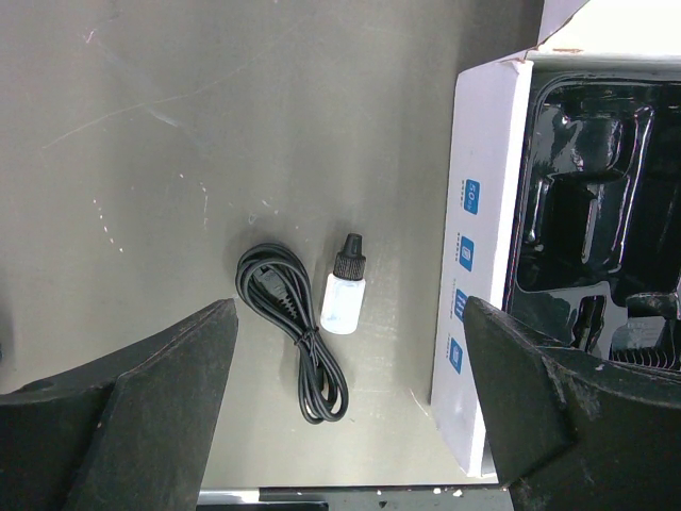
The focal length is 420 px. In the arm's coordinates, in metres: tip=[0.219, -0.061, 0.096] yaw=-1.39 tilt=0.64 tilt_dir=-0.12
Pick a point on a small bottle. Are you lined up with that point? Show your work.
Small bottle: at (344, 295)
Going straight down, the gripper lands at: (317, 252)
Offset right in the picture ~ 0.012 m
Offset up in the picture ~ -0.019 m
Picture right, in the arm's axes = (cos(yaw), sin(yaw)) = (cos(-1.39), sin(-1.39)) = (0.180, -0.984)
Picture up, in the arm's axes = (-sin(yaw), cos(yaw)) = (0.984, 0.180)
Move = offset right * picture right + offset up * picture up = 0.012 * (0.180, -0.984) + (-0.019) * (0.984, 0.180) = (-0.017, -0.015) m
New position = tip + move = (0.219, -0.061) + (-0.017, -0.015) = (0.202, -0.076) m
Distance to move = sqrt((-0.017)**2 + (-0.015)**2) = 0.023 m
Lined up (within 0.02 m)? 0.023 >= 0.02, so no
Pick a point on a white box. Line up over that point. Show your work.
White box: at (597, 34)
Going straight down, the gripper lands at: (317, 252)
Offset right in the picture ~ 0.098 m
Offset up in the picture ~ 0.097 m
Picture right, in the arm's axes = (cos(yaw), sin(yaw)) = (cos(-1.39), sin(-1.39)) = (0.180, -0.984)
Picture up, in the arm's axes = (-sin(yaw), cos(yaw)) = (0.984, 0.180)
Move = offset right * picture right + offset up * picture up = 0.098 * (0.180, -0.984) + 0.097 * (0.984, 0.180) = (0.113, -0.079) m
New position = tip + move = (0.219, -0.061) + (0.113, -0.079) = (0.332, -0.140) m
Distance to move = sqrt(0.113**2 + (-0.079)**2) = 0.138 m
Lined up before moving (within 0.02 m)? 0.138 >= 0.02, so no
